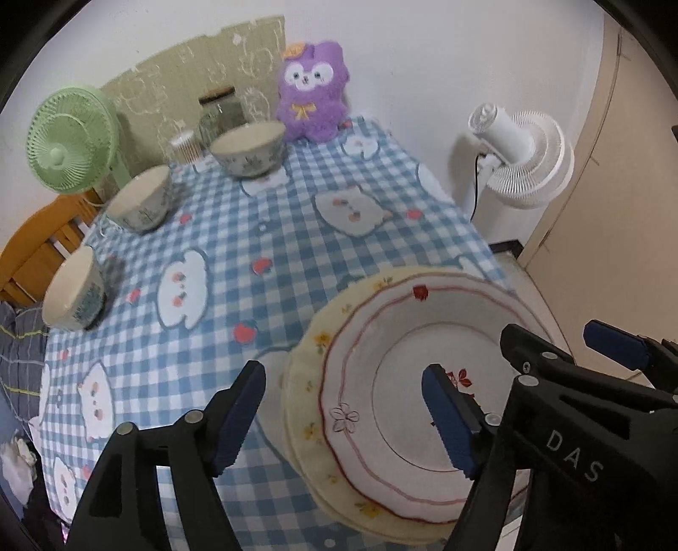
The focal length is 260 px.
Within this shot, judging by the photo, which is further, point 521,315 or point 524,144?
point 524,144

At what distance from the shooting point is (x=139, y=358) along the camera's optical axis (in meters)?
0.215

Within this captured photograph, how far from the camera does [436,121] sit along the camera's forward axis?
0.543 meters

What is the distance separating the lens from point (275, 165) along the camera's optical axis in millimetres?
387

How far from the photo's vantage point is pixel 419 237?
283 mm

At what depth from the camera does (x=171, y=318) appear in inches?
9.49

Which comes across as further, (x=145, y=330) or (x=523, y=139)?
(x=523, y=139)

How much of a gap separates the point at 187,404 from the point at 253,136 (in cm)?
40.8

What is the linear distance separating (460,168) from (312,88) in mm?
555

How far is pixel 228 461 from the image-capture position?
0.217ft

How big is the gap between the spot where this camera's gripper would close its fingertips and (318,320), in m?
0.063

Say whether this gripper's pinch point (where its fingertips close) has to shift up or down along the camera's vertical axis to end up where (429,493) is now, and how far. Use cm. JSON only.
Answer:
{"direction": "down", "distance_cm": 8.4}

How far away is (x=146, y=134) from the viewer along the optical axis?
37.3 cm

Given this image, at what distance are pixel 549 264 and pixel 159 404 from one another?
141.3 cm

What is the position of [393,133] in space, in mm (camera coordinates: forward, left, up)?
(562, -132, 415)

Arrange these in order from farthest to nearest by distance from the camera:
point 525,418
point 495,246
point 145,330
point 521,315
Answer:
point 495,246 > point 145,330 > point 521,315 > point 525,418

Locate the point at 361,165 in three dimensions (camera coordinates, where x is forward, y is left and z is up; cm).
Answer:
(37.4, -3.1, 20.6)

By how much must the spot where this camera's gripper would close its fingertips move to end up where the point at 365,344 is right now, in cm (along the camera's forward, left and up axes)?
(4.6, -1.6, 0.2)

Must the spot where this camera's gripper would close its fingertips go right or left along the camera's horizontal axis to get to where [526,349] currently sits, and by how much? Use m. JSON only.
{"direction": "right", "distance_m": 0.082}

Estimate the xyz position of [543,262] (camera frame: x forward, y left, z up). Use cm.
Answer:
(98.1, -98.1, 16.1)

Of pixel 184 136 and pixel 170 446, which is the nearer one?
pixel 170 446

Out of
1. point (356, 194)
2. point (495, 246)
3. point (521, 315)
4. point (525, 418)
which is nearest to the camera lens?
point (525, 418)

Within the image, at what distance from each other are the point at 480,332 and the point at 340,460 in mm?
141

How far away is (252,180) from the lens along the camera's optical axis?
14.56 inches

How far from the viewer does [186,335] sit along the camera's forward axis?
23.0cm

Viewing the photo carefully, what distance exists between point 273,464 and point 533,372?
186 millimetres

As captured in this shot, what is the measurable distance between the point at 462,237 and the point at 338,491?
0.286 m
